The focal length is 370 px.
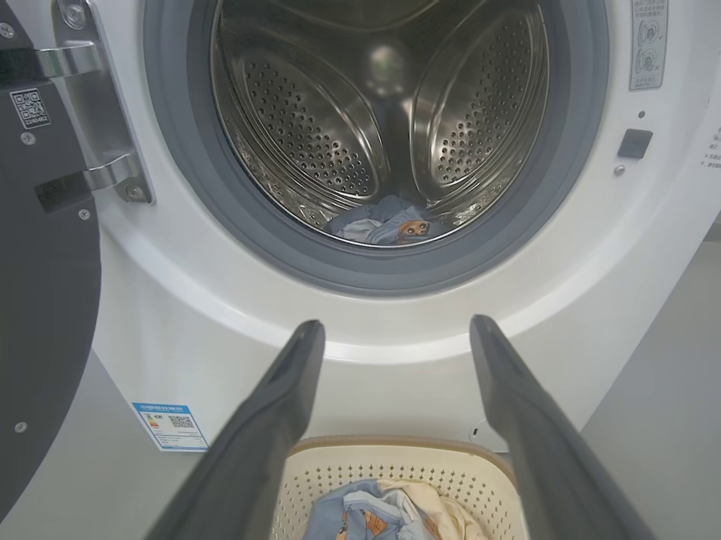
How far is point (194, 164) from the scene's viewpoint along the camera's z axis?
29.3cm

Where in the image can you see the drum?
(378, 113)

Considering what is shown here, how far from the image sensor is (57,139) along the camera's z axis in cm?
23.5

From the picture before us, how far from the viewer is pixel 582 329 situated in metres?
0.351

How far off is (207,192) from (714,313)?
1.042m

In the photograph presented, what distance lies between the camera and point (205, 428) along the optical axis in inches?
18.59

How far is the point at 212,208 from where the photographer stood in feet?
1.032

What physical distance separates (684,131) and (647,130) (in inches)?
0.99

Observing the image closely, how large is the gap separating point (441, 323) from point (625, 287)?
0.590ft

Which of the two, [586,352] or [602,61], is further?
[586,352]

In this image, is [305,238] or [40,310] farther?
[305,238]

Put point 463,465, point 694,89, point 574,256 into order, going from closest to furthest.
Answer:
point 694,89, point 574,256, point 463,465

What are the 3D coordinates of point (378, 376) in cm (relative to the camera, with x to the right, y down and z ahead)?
(1.9, 11.6, 40.7)

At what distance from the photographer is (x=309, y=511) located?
448 millimetres

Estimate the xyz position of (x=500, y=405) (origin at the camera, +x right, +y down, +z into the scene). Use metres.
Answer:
(0.029, 0.029, 0.075)

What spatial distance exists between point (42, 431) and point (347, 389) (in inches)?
10.05

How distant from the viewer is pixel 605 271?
309mm

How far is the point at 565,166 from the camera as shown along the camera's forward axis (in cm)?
27.4
